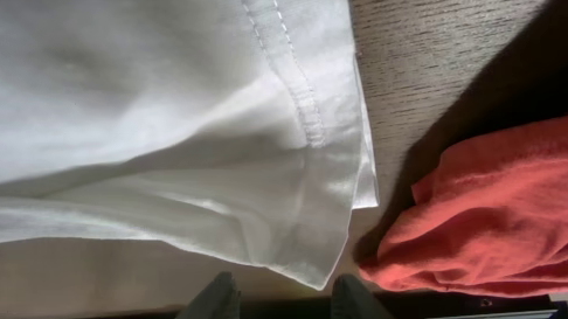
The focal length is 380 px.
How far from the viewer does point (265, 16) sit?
10.0 centimetres

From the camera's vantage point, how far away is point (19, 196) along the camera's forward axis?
0.531ft

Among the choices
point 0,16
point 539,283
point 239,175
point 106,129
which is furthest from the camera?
point 539,283

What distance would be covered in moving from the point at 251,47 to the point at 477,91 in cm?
7.9

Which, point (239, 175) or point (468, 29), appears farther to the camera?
point (239, 175)

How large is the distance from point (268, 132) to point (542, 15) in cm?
9.0

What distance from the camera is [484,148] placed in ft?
0.431

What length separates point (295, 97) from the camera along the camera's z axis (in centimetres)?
12.1

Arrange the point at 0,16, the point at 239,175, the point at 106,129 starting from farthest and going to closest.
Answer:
1. the point at 239,175
2. the point at 106,129
3. the point at 0,16

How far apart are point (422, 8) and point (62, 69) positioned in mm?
105

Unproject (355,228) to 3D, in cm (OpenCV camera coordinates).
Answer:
(4.0, 3.9, 21.4)

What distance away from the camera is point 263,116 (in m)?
0.128

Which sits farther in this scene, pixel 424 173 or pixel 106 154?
pixel 424 173

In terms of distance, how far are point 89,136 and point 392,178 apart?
0.125 metres

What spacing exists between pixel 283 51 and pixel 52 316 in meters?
0.386

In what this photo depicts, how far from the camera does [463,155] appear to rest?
0.140m

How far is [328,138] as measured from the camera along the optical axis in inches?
5.36

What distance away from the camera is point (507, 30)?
4.30 inches

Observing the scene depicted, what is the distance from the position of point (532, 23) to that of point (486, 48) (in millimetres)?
13

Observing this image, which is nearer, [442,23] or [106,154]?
[442,23]

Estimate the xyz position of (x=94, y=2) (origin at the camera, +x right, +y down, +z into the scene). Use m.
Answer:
(-0.048, -0.040, 0.095)

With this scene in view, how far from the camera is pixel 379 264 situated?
22.7 centimetres

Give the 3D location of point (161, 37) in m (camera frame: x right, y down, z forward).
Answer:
(-0.034, -0.033, 0.104)
